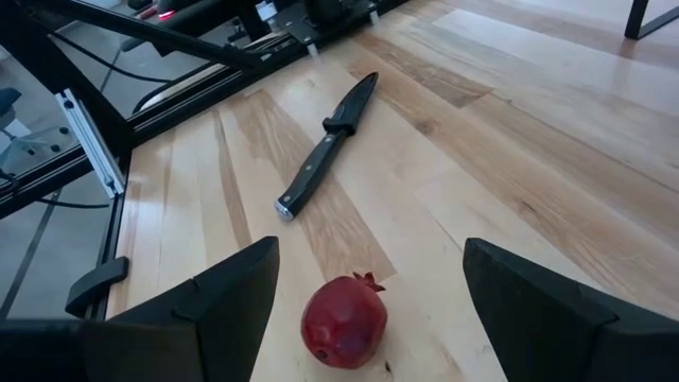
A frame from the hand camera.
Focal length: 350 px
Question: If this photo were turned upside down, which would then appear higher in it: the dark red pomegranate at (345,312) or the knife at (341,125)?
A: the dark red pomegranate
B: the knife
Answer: A

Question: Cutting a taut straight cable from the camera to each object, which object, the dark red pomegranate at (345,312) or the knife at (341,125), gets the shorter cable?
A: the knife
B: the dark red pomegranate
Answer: B

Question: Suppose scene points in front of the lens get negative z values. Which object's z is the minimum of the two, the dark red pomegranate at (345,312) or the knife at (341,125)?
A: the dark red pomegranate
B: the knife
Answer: B

